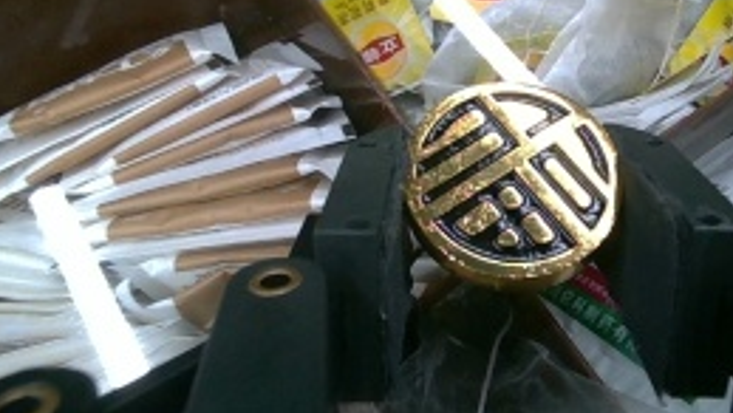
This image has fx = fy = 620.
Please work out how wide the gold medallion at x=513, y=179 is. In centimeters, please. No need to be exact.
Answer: It's about 3 centimeters across.
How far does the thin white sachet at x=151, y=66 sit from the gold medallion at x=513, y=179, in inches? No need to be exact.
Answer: Around 4 inches, point to point.
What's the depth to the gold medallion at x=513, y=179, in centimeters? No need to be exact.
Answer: Roughly 9 centimeters.
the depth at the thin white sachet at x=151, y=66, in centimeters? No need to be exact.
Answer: The thin white sachet at x=151, y=66 sits about 15 centimeters away.
